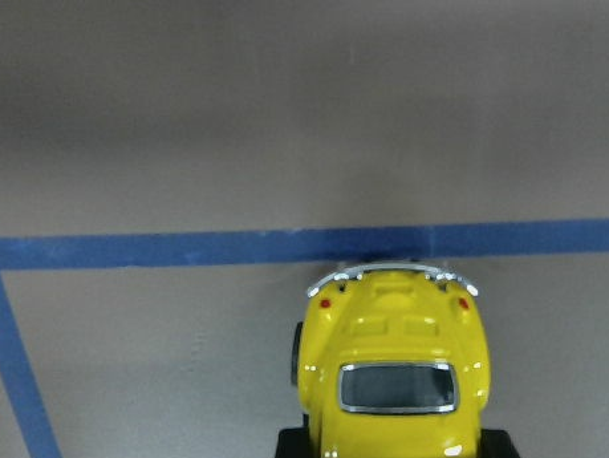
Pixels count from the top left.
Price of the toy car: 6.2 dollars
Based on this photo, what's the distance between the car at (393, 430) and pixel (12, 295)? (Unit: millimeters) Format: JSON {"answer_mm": 121}
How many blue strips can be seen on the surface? Two blue strips
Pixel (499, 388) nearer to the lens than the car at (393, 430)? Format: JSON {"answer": false}
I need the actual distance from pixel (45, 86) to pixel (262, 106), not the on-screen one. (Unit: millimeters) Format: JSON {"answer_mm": 53}
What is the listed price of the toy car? 6.2 dollars
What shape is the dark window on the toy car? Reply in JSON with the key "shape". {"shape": "rounded rectangle"}
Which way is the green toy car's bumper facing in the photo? The car is yellow; its bumper faces the top.
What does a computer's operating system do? It manages the computer's hardware and lets other programs run on it.
